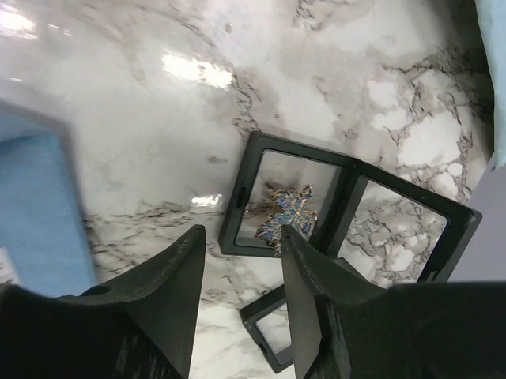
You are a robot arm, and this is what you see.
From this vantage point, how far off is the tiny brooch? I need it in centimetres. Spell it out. eighteen centimetres
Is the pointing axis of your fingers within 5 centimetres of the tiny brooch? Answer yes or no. yes
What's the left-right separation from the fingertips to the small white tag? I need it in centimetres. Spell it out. eleven centimetres left
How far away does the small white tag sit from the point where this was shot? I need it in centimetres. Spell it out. fourteen centimetres
